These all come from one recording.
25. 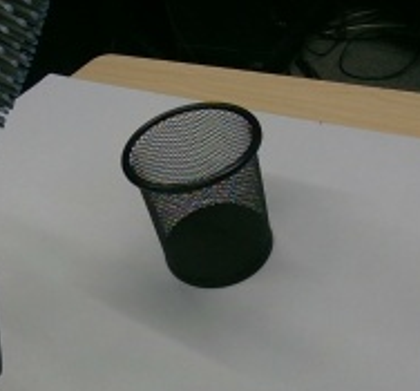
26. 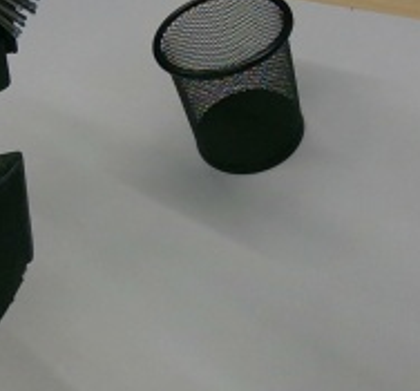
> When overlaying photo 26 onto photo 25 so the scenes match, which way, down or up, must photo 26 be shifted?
Down
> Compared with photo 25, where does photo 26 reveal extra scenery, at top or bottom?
Bottom
